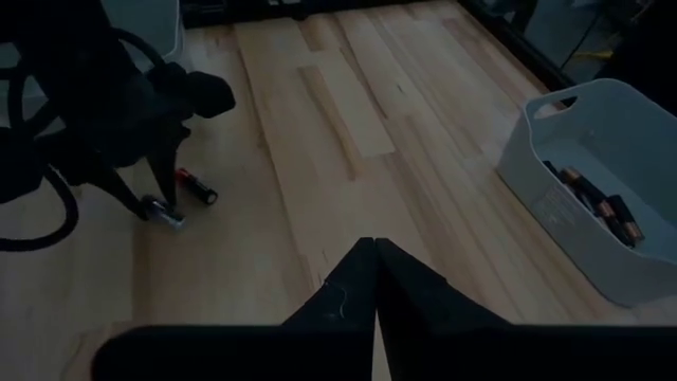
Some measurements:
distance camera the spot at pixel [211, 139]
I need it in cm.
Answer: about 37.7 cm
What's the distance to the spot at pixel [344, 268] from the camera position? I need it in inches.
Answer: about 3.2 in
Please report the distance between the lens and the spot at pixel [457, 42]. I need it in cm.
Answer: about 51.3 cm
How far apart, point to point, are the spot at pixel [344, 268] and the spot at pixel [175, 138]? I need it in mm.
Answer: about 236 mm
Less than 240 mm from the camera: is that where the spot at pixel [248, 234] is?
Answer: no
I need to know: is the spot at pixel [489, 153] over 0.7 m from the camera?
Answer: no
